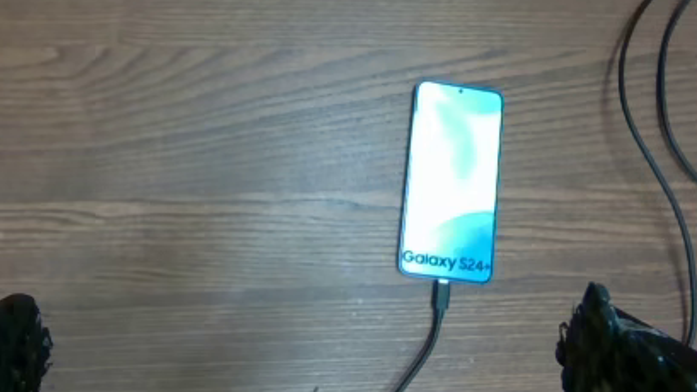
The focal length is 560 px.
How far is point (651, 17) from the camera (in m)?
0.505
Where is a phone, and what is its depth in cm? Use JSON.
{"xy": [452, 181], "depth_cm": 44.5}
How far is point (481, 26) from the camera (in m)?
0.484
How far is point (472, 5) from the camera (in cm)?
48.7
